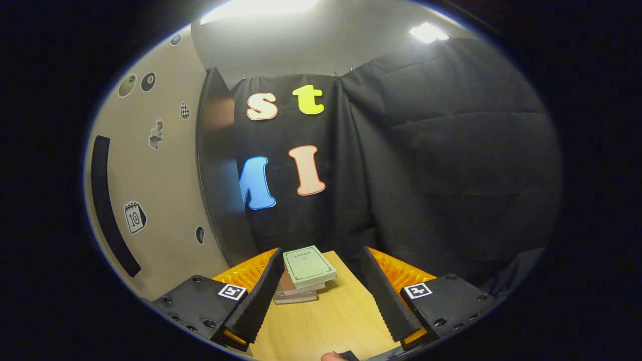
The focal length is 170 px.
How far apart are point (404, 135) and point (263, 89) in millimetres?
905

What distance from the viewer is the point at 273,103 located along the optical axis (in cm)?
83.3

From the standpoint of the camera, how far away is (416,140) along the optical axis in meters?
0.613

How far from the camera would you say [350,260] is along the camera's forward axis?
90.5cm

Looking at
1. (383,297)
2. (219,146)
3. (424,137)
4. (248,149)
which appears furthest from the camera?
(248,149)

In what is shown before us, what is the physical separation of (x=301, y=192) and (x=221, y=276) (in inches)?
30.35

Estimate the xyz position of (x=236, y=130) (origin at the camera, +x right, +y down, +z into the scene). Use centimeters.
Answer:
(-47.4, -34.2, 76.0)

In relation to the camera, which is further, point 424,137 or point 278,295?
point 424,137

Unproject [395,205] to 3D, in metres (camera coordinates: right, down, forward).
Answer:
(0.384, 0.126, 0.759)

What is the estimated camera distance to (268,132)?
0.816m

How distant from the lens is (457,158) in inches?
18.20

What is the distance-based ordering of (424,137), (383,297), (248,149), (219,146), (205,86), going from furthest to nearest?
1. (248,149)
2. (424,137)
3. (219,146)
4. (205,86)
5. (383,297)

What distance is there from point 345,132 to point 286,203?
22.51 inches

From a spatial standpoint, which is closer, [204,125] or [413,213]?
[204,125]

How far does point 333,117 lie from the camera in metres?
0.919

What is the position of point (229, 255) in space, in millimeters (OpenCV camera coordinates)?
(-255, 224, 350)

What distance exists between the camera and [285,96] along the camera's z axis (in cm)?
85.8

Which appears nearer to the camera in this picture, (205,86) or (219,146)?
(205,86)

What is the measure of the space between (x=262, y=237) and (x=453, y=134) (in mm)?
1070

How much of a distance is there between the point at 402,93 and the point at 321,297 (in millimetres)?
1097

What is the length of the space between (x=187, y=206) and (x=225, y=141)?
35.5 centimetres

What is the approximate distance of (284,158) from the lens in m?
0.835

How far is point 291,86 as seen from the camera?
2.866ft
